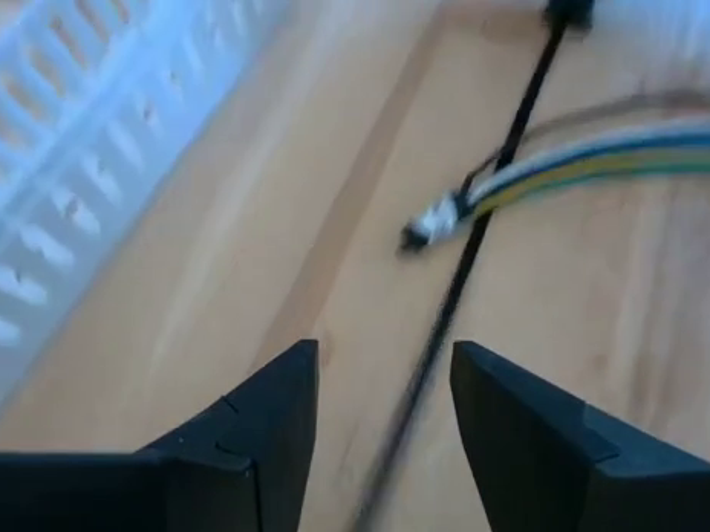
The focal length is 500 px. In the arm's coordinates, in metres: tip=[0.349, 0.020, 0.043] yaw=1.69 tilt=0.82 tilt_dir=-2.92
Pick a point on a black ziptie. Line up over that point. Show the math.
Black ziptie: at (410, 396)
Where the gripper would land: (392, 409)
Error right in the picture ≈ 0.005 m
Error up in the picture ≈ 0.003 m
Picture right, in the arm's axes = (cos(yaw), sin(yaw)) = (cos(1.69), sin(1.69)) = (-0.119, 0.993)
Picture up, in the arm's axes = (-sin(yaw), cos(yaw)) = (-0.993, -0.119)
Move = error right · picture right + error up · picture up = 0.005 · (-0.119, 0.993) + 0.003 · (-0.993, -0.119) = (-0.004, 0.005) m
Target = tip + move = (0.349, 0.020) + (-0.004, 0.005) = (0.345, 0.025) m
Length of the move = √((-0.004)² + 0.005²) = 0.006 m
Lined up before moving (within 0.02 m)? 0.006 < 0.02, so yes
